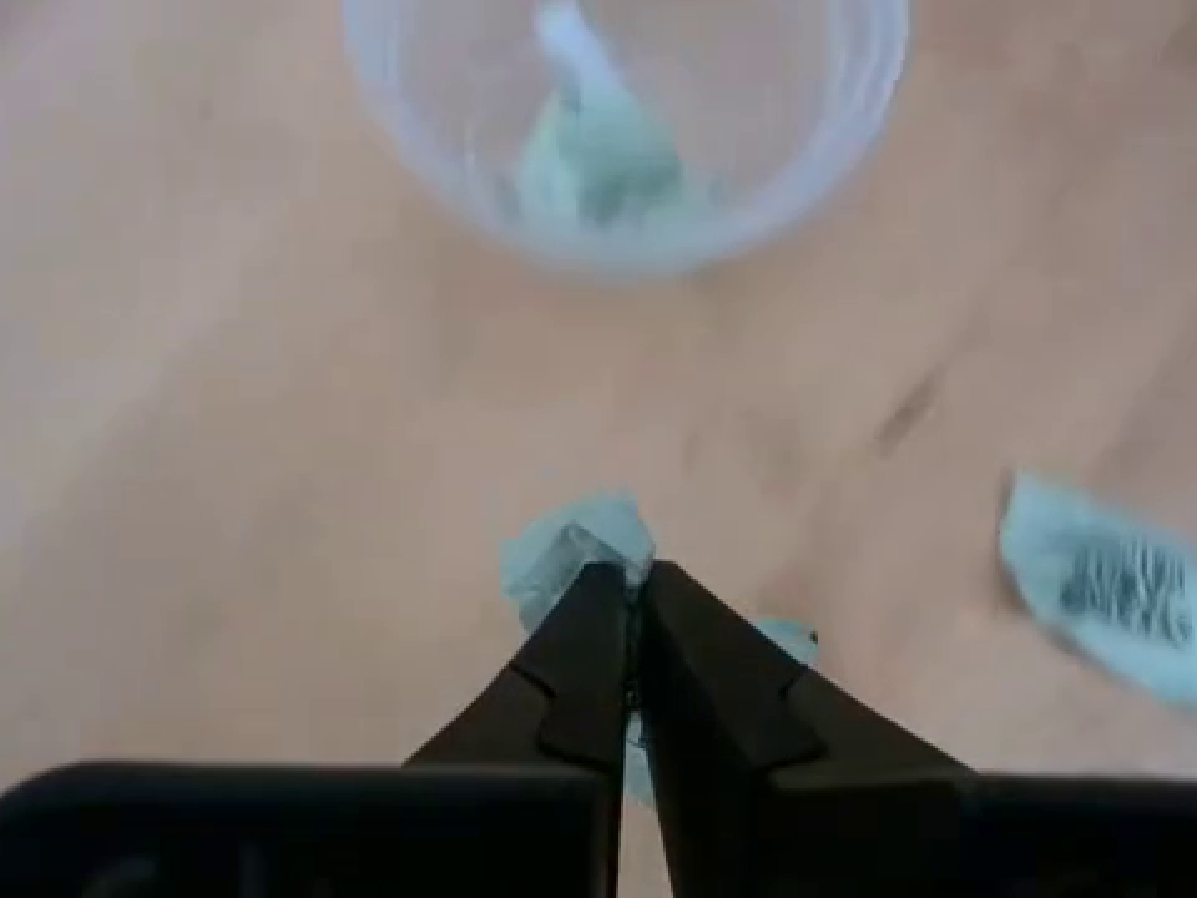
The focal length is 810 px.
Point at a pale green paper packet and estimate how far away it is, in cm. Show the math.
Pixel: (1130, 587)
Edges: (1086, 654), (1151, 524)
Span in pixels = √((1151 - 1086)² + (654 - 524)²) = 145 px
True span ≈ 3.7 cm
Depth = focal length · true span / span in pixels = 810 · 3.7 / 145 = 20.7 cm
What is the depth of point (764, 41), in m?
0.218
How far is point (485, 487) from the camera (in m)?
0.195
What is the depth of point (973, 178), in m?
0.214
